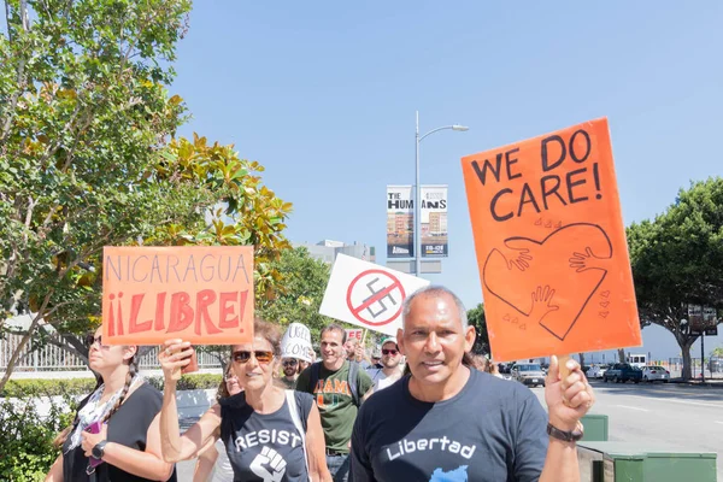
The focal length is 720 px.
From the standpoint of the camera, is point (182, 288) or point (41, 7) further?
point (41, 7)

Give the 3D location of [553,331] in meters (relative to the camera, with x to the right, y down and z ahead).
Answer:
(0.62, 0.29, 2.34)

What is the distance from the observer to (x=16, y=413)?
24.1 ft

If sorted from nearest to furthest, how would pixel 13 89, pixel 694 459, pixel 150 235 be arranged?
pixel 694 459, pixel 13 89, pixel 150 235

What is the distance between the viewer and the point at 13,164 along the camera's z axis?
5.64 meters

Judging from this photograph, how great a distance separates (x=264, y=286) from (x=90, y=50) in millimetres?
4335

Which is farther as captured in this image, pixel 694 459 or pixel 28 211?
pixel 28 211

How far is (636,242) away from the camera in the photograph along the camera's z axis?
40.8m

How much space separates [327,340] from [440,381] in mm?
3606

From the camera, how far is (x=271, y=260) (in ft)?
32.7

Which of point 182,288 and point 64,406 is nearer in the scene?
point 182,288

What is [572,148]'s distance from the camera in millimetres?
2385

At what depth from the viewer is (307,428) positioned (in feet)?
11.5

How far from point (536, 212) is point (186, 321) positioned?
1653mm

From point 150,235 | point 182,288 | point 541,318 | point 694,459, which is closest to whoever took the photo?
point 541,318

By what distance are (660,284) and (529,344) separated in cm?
4022

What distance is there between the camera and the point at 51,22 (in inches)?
236

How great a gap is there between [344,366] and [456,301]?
352cm

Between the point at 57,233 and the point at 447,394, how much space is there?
4.87 meters

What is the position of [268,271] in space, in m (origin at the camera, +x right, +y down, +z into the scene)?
(-1.24, 0.41, 9.56)

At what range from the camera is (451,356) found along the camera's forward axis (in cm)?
244

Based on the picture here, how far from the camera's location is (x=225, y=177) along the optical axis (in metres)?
8.82

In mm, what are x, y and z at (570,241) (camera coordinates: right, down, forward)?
(682, 2, 2357)
